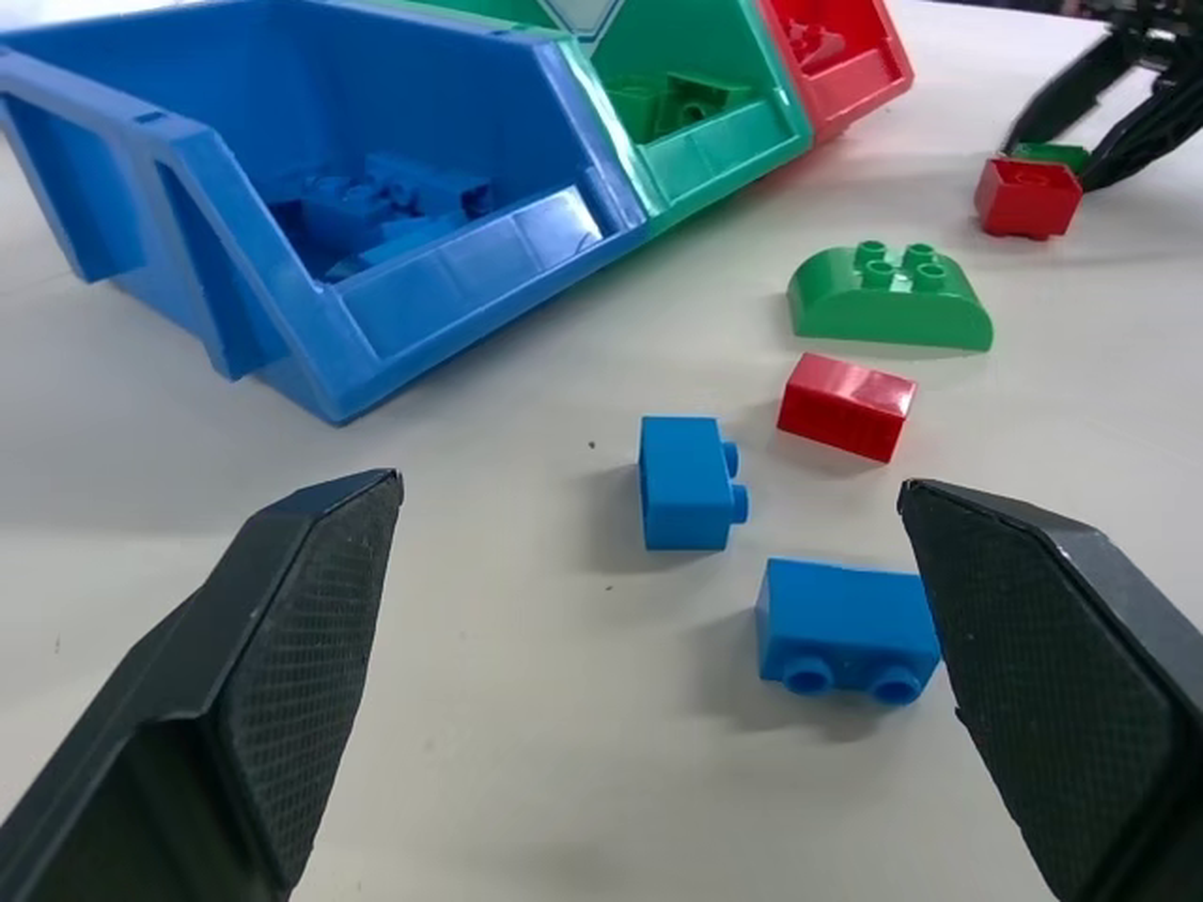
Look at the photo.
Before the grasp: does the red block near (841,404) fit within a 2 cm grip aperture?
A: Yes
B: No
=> B
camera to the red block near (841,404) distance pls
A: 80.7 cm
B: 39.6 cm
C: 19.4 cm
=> C
